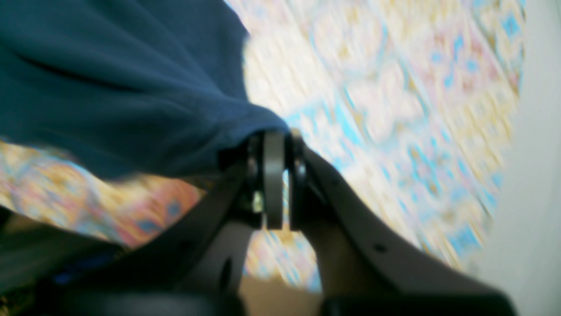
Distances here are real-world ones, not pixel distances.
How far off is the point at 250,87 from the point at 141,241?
0.638 ft

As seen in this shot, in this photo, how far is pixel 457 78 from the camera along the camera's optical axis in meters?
0.263

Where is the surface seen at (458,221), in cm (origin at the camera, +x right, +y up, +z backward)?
(19.0, -6.8, -25.5)

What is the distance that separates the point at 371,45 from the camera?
0.263 m

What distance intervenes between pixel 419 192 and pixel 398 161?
4.0 cm

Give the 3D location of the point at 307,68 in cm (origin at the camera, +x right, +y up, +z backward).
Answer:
(3.0, 9.8, -26.0)

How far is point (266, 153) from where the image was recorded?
99 millimetres

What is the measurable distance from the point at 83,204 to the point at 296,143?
0.259 meters

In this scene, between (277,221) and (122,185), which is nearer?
(277,221)

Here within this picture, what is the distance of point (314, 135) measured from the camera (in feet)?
0.840

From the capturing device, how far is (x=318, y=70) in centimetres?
26.0

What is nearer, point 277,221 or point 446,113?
point 277,221

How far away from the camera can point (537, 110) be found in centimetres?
26.4

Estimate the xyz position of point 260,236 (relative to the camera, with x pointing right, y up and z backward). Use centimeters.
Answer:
(-2.1, -8.1, -24.9)

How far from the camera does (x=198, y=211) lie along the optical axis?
0.229 feet

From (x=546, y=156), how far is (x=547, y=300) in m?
0.158

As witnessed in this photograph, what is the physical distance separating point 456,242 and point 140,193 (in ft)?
1.108

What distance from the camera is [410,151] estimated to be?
0.257m

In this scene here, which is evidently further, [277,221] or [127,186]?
[127,186]

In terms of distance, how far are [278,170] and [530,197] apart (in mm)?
321

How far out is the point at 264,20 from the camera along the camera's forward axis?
0.863 ft
